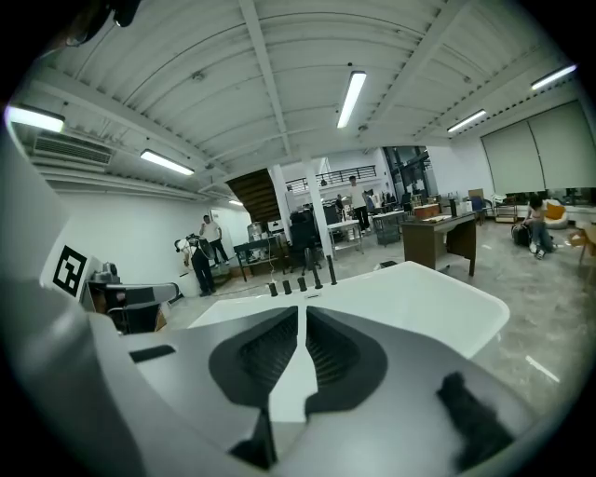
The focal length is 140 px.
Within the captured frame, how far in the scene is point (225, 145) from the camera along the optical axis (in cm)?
247.9

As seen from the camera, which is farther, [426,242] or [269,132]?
[269,132]

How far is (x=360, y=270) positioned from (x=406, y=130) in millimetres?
4059

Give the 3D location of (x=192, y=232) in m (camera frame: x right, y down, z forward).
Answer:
(-3.470, -0.172, 3.858)

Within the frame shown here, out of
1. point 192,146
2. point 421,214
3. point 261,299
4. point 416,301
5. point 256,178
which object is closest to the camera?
point 416,301

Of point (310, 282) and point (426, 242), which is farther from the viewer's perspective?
point (310, 282)

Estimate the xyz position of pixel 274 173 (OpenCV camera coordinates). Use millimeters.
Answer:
(-759, -1825, 3776)

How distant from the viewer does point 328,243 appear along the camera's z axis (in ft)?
11.481

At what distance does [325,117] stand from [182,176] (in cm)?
375.6

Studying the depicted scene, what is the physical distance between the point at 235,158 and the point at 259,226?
7.442 ft

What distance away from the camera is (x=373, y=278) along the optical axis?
0.862m

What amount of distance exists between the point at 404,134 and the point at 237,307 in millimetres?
5393

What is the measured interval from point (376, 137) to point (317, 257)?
3734 millimetres

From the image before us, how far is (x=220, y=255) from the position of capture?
14.848ft

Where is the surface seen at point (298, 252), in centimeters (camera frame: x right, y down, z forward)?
(-5.5, 32.0, 315.4)

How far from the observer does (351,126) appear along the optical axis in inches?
104.96

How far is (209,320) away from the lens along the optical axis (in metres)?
0.775

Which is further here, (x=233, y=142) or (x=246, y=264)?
(x=246, y=264)

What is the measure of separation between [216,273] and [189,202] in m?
2.521

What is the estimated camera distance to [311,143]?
328.5 centimetres

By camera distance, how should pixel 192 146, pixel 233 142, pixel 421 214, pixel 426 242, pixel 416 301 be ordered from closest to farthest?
pixel 416 301 < pixel 426 242 < pixel 192 146 < pixel 233 142 < pixel 421 214

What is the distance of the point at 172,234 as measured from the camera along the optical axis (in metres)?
3.103

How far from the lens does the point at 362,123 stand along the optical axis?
2498 millimetres
